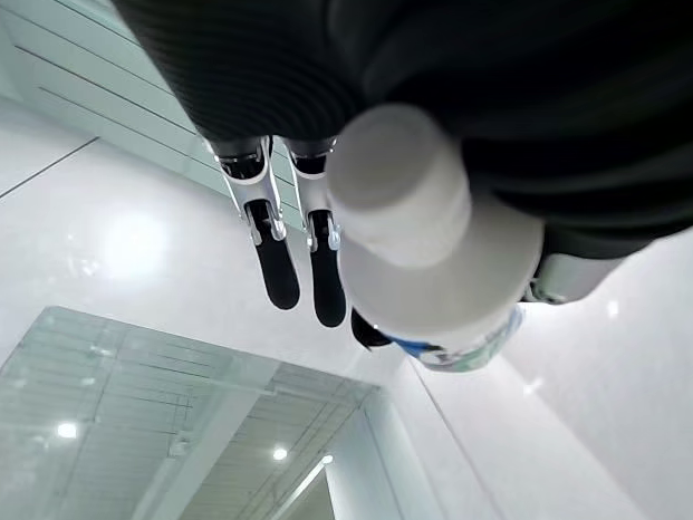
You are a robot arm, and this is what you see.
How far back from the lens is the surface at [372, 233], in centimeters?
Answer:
Maybe 6.2 cm.
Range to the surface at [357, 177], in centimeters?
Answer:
5.9 cm, roughly.
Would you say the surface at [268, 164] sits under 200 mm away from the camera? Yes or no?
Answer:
Yes
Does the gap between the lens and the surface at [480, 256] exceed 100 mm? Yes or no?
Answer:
No
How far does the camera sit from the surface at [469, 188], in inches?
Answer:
That's 2.5 in.
